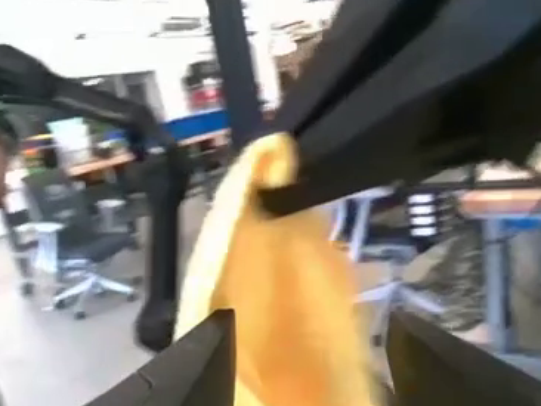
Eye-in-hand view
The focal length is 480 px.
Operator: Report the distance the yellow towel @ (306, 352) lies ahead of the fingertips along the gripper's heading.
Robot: 1.1 centimetres
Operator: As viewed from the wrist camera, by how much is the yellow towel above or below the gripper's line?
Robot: 1.0 centimetres down
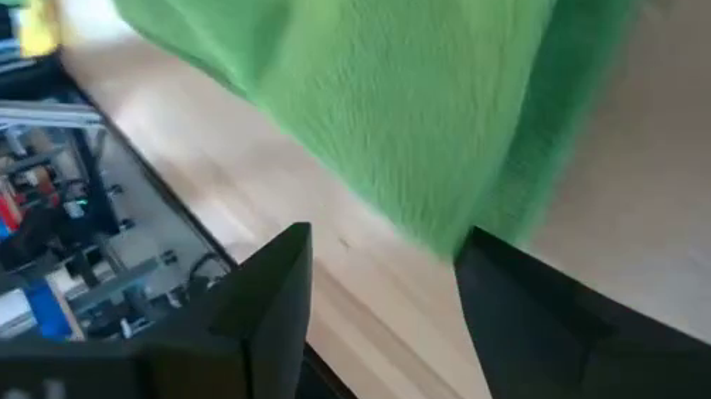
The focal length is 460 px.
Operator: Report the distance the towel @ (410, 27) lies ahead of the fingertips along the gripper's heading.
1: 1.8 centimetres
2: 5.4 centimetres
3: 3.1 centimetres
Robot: 1
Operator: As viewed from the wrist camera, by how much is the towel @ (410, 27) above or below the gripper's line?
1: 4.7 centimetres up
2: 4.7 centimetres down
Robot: 1
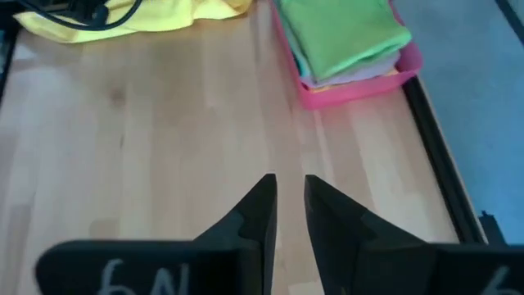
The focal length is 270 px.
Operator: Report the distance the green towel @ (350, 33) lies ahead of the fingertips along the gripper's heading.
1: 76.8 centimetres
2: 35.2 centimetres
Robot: 2
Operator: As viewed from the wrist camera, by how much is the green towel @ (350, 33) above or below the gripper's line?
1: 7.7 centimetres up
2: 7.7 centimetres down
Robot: 1
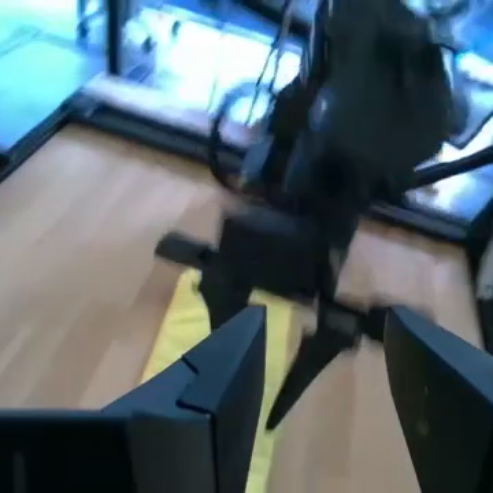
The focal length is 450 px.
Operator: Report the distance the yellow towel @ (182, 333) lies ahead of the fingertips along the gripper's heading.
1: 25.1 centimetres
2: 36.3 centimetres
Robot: 2
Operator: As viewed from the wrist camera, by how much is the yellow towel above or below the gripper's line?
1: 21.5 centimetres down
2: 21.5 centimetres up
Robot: 1
